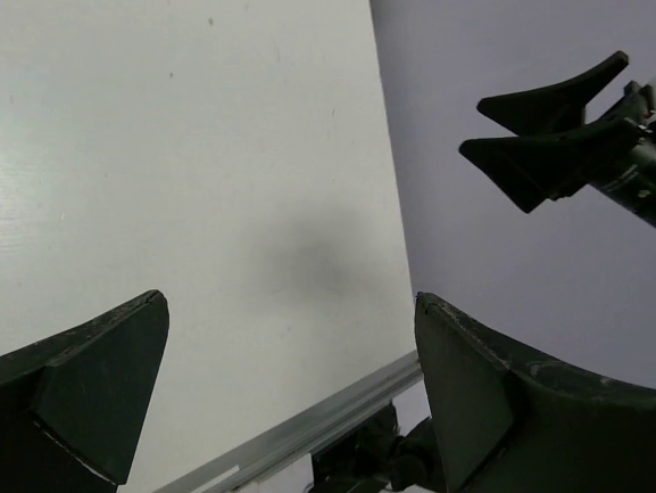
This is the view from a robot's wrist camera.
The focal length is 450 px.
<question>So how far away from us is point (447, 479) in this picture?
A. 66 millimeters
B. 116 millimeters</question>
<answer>B</answer>
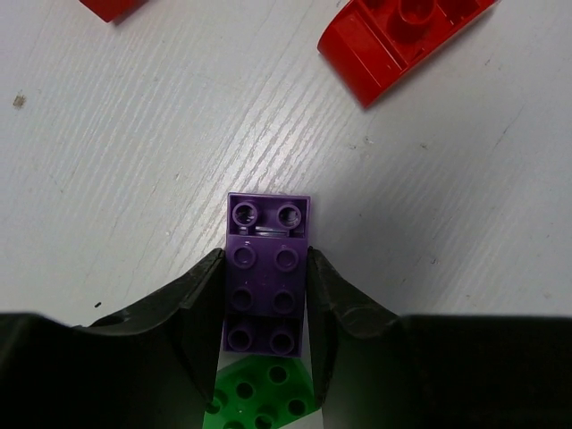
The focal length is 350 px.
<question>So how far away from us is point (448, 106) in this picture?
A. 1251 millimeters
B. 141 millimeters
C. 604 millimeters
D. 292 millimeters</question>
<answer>B</answer>
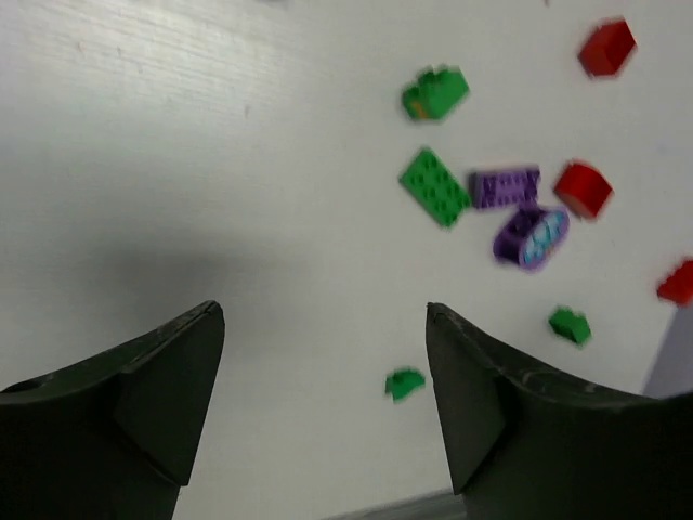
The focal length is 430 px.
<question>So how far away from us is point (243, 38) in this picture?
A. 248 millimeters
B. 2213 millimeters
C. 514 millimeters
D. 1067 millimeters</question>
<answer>A</answer>
